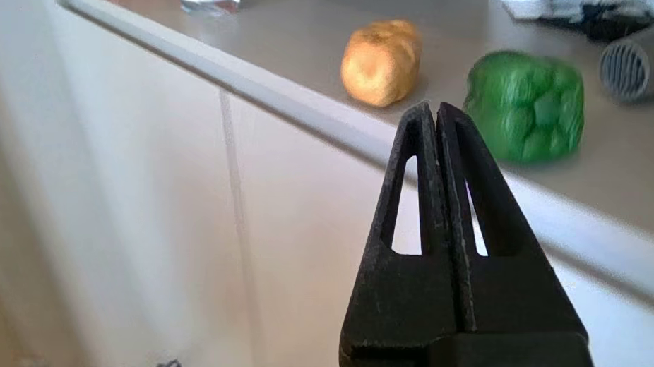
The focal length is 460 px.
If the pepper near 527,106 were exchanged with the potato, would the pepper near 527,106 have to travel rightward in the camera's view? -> No.
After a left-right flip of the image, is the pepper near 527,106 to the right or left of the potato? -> Left.
